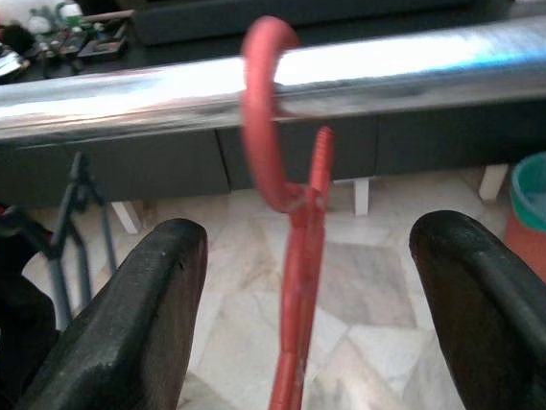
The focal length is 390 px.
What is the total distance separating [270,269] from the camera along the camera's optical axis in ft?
3.516

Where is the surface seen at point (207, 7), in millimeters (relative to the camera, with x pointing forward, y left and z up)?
(848, 141, 427)

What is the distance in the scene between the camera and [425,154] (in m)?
0.914

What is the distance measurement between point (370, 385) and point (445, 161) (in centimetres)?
54.5

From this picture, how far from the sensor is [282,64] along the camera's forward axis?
0.114 metres

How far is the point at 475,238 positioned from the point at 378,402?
0.852m

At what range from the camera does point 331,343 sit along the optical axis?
90.5 centimetres

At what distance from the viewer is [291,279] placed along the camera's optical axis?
14.8 centimetres

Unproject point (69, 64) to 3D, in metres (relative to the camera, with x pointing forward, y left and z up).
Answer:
(0.901, 0.463, 0.319)

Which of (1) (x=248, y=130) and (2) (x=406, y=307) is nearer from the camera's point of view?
(1) (x=248, y=130)

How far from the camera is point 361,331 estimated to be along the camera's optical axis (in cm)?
91.4

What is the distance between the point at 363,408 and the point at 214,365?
1.129 feet

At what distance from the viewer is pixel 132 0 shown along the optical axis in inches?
37.69

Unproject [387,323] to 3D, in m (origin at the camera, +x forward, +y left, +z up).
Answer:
(0.920, -0.273, -0.281)

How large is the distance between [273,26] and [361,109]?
0.118 ft

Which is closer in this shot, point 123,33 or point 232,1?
point 232,1

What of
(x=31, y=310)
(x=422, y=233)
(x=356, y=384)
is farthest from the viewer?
(x=356, y=384)

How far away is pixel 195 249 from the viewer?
0.088 meters

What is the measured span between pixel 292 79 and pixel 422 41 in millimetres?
37

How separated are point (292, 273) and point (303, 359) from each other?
32mm

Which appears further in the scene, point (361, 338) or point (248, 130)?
point (361, 338)

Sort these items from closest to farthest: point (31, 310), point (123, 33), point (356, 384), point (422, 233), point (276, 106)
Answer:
point (422, 233), point (276, 106), point (31, 310), point (356, 384), point (123, 33)

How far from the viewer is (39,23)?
1066mm
